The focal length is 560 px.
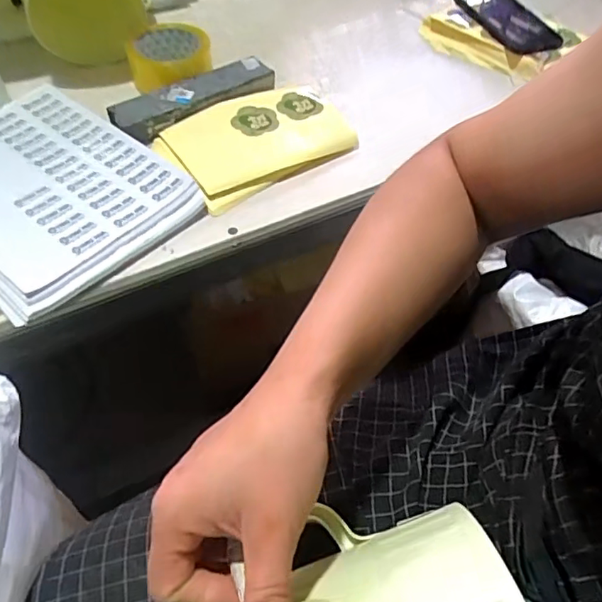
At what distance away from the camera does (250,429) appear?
0.279m

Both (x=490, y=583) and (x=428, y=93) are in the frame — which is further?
(x=428, y=93)

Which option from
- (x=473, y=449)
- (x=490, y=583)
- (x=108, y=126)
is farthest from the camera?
(x=108, y=126)

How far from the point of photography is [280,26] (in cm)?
98.7

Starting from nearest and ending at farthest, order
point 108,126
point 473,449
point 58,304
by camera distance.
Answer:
1. point 473,449
2. point 58,304
3. point 108,126

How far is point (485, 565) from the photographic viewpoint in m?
0.297

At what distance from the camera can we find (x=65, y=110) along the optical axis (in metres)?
0.656

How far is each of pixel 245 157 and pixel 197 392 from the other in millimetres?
515

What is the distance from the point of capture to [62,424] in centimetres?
92.6

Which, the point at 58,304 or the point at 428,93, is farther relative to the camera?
the point at 428,93

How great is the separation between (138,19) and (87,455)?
69.4 centimetres

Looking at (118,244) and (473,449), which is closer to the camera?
(473,449)

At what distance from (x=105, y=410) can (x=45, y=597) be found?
60.0 centimetres

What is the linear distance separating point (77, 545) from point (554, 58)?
76.0cm

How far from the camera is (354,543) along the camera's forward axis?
362 mm

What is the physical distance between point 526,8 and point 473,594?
3.346 feet

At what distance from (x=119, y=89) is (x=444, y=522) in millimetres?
636

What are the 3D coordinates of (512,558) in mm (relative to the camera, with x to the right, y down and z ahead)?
(130, 158, 344)

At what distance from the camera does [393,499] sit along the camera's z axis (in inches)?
16.14

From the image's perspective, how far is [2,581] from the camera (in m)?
0.368

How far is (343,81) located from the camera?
28.82 inches

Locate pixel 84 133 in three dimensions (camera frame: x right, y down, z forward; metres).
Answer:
(-0.247, -0.190, 0.630)

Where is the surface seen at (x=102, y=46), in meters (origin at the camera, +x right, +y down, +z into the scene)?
(-0.276, -0.355, 0.771)
